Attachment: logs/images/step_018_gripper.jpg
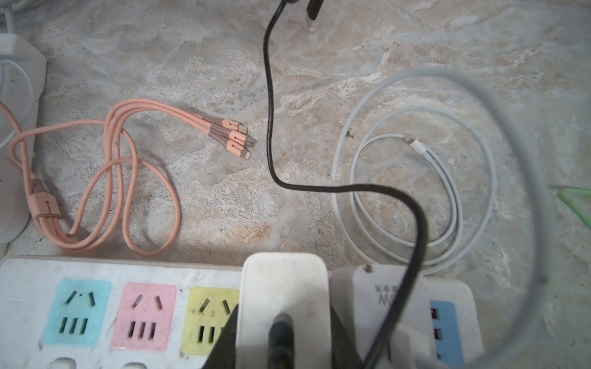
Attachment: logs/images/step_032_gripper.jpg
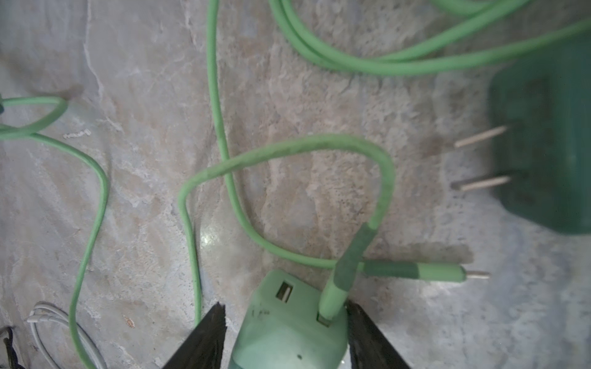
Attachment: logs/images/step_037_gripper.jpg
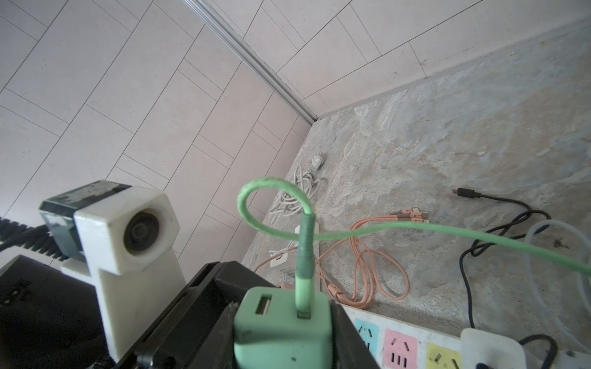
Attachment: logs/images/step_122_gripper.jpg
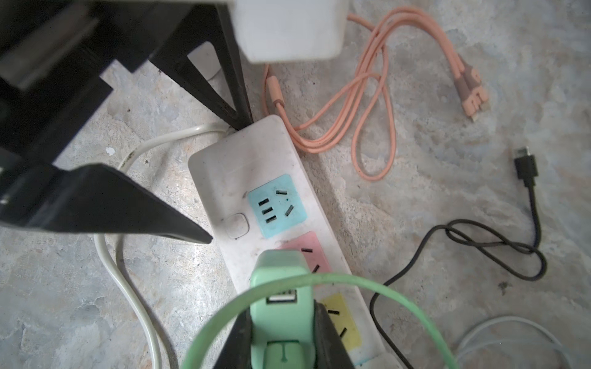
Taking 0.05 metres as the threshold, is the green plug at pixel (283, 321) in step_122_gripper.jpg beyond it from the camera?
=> Yes.
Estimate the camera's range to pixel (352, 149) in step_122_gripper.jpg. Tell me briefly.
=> About 0.177 metres.
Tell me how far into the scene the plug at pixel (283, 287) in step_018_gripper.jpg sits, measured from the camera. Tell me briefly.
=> The depth is 0.073 metres.
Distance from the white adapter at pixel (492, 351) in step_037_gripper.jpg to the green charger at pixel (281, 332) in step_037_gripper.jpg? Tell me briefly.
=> About 0.159 metres apart.
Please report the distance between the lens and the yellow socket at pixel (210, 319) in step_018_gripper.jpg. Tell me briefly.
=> That's 0.124 metres.
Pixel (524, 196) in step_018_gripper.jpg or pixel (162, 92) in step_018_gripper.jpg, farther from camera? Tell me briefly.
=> Farther: pixel (162, 92) in step_018_gripper.jpg
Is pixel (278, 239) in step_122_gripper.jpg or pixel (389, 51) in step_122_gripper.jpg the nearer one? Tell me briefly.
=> Closer: pixel (278, 239) in step_122_gripper.jpg
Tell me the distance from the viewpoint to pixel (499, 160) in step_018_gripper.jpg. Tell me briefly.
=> Close to 0.183 metres.
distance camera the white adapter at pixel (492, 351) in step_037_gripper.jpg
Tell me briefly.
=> Somewhere near 0.136 metres.
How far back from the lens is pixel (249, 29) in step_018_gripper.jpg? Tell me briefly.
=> It's 0.236 metres away.
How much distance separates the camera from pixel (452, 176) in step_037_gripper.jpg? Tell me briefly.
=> About 0.292 metres.
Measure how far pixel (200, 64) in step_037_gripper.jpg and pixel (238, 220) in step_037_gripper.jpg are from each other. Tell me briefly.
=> Roughly 0.475 metres in a straight line.
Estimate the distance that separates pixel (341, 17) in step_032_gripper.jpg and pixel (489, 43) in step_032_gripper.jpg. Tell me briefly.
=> Around 0.046 metres, point to point.
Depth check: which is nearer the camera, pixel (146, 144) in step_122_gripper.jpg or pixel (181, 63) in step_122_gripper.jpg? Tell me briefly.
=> Looks like pixel (181, 63) in step_122_gripper.jpg.
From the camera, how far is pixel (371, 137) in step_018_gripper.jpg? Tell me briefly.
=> It's about 0.190 metres away.
